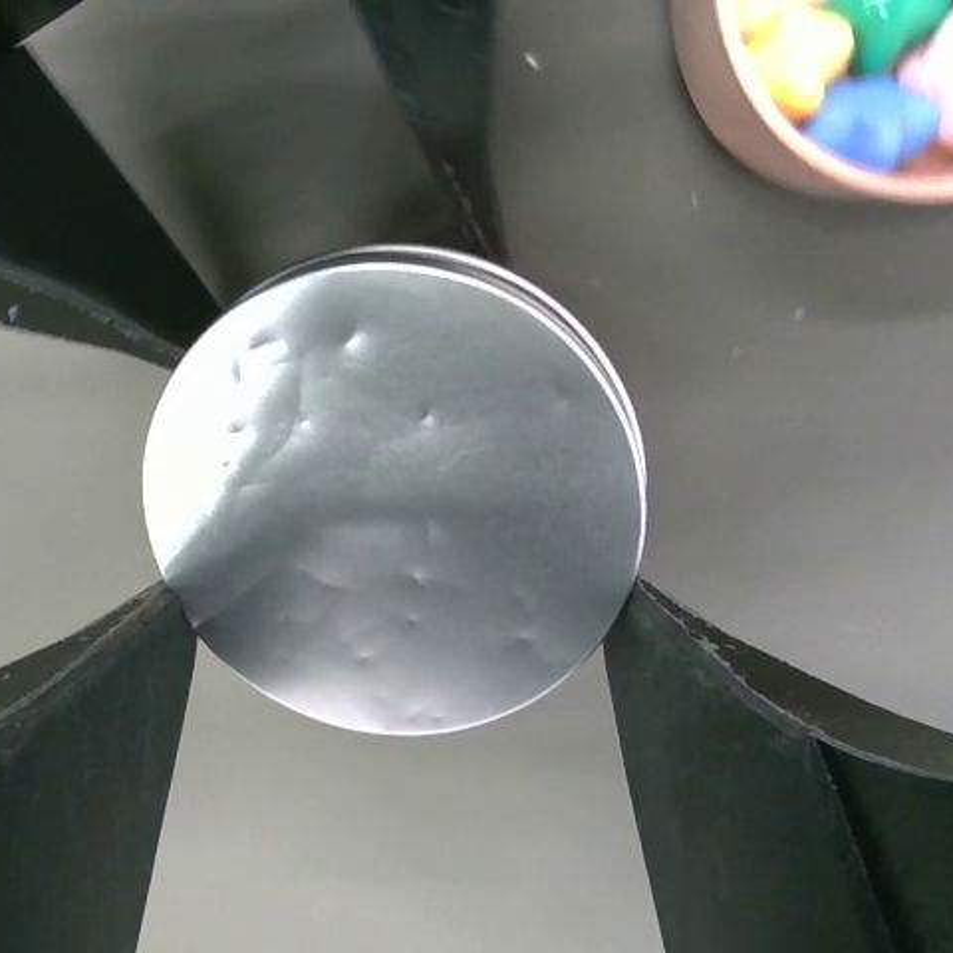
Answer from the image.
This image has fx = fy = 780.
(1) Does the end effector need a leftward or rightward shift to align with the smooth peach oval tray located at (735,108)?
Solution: right
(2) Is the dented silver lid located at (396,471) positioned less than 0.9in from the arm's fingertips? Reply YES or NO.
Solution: NO
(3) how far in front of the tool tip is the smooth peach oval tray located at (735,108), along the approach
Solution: 54mm
